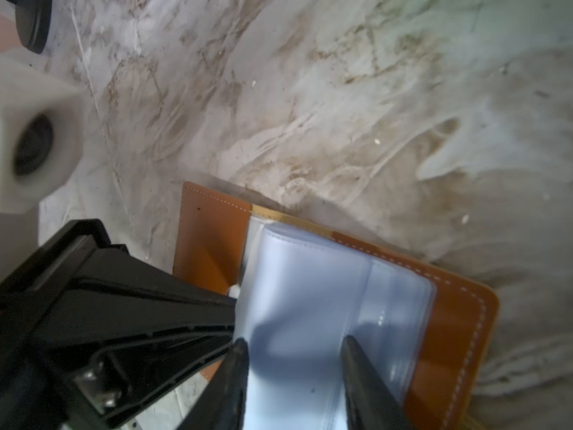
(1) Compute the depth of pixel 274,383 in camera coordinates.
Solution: Approximately 9.7 centimetres.
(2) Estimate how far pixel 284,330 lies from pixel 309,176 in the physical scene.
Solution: Approximately 6.3 centimetres.
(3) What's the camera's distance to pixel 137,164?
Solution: Approximately 20.8 centimetres.
